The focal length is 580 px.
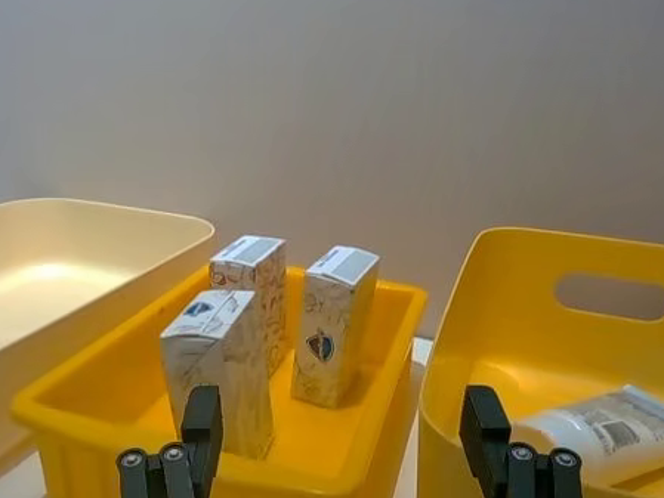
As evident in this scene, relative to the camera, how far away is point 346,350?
392mm

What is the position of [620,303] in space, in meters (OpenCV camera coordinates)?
(0.226, 0.043, 0.462)

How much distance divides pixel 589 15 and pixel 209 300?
32.4cm

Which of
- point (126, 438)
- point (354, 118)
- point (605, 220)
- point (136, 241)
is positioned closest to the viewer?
point (126, 438)

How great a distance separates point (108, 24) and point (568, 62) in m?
0.399

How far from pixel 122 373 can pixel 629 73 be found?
1.304ft

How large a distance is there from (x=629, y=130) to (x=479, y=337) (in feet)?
0.609

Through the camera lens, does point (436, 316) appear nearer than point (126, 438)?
No

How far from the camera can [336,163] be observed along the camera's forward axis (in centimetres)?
50.8

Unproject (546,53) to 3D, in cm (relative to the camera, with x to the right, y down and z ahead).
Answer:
(15.3, -13.9, 43.2)

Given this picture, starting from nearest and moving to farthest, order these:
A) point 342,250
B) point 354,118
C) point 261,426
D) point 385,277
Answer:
point 261,426 < point 342,250 < point 354,118 < point 385,277

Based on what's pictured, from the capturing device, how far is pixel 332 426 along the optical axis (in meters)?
0.385

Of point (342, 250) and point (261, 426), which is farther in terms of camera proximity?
point (342, 250)

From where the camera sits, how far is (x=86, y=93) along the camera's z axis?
0.573 meters

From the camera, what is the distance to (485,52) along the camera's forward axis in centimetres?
44.4

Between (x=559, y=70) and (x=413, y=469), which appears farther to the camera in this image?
(x=559, y=70)

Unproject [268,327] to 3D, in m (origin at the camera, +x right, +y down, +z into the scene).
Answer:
(-0.047, 0.057, 0.421)

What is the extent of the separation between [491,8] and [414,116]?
0.305 ft

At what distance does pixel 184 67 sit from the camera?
1.734ft

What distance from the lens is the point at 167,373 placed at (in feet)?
0.953

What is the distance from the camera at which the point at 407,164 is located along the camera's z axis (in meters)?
0.488

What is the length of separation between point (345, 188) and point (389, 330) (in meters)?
0.136

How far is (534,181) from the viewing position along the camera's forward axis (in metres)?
0.459
